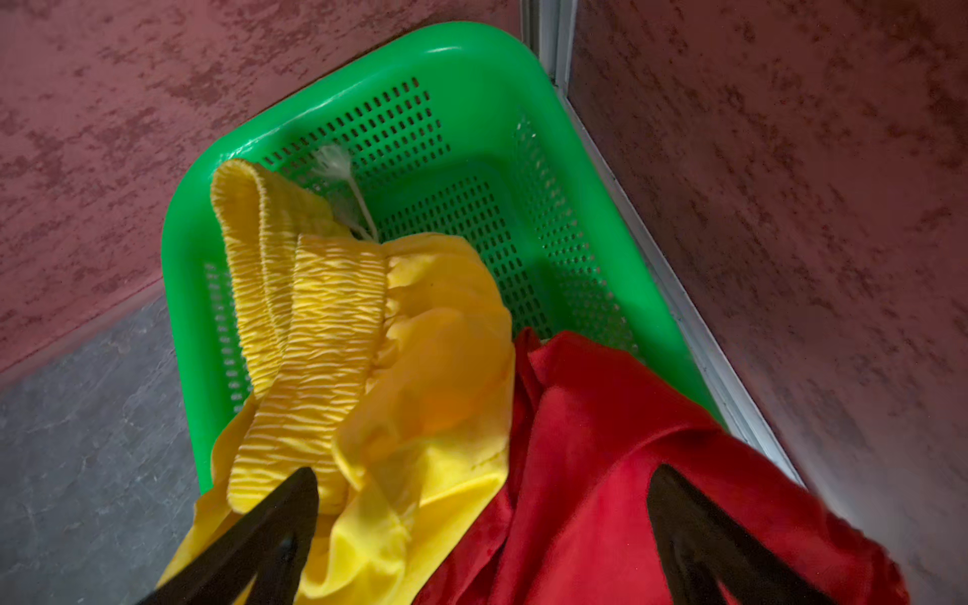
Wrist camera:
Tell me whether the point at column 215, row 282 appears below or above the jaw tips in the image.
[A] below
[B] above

[B]

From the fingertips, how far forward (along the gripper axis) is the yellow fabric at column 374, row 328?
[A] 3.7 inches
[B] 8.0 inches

[A]

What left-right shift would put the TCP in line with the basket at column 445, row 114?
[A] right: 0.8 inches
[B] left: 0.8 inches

[B]

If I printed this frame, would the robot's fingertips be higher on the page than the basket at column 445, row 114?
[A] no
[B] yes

[A]

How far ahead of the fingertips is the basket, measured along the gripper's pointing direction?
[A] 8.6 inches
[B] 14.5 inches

[A]

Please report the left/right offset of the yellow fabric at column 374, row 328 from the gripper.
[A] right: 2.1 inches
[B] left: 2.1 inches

[B]

